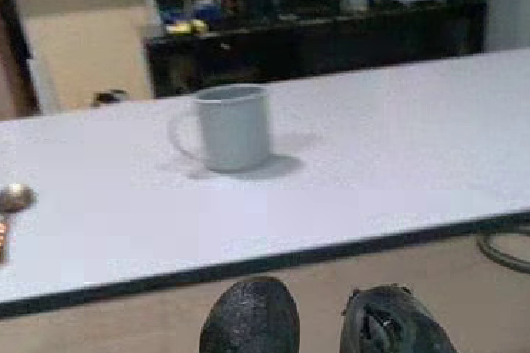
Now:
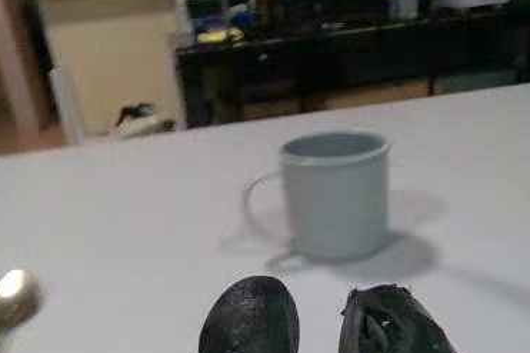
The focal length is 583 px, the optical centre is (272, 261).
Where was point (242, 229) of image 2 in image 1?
[180, 158]
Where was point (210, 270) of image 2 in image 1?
[154, 180]
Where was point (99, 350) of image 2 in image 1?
[74, 221]
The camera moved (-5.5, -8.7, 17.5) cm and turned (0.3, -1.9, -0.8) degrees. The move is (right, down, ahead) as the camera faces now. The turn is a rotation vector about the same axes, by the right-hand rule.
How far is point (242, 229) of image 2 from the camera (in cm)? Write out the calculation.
Same point in image 1: (180, 158)
Lens distortion: small
With the camera's turn undone = (180, 158) rotated by (-0.3, 1.9, 0.8) degrees = (201, 160)
Disparity in y = 160 - 229 = -69 px
Pixels from centre = 160 - 261 = -101 px
Depth = (focal length * move down - pixels from centre * move ahead) / disparity = (583 * (-8.7) - (-101) * 17.5) / (-69) = (-5072.1 - (-1767.5)) / (-69) = -3304.6 / (-69) = 47.9 cm
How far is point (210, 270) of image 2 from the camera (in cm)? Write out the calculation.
Same point in image 1: (154, 180)
Lens distortion: small
With the camera's turn undone = (154, 180) rotated by (-0.3, 1.9, 0.8) degrees = (175, 182)
Disparity in y = 182 - 270 = -88 px
Pixels from centre = 182 - 261 = -79 px
Depth = (focal length * move down - pixels from centre * move ahead) / disparity = (583 * (-8.7) - (-79) * 17.5) / (-88) = (-5072.1 - (-1382.5)) / (-88) = -3689.6 / (-88) = 41.9 cm
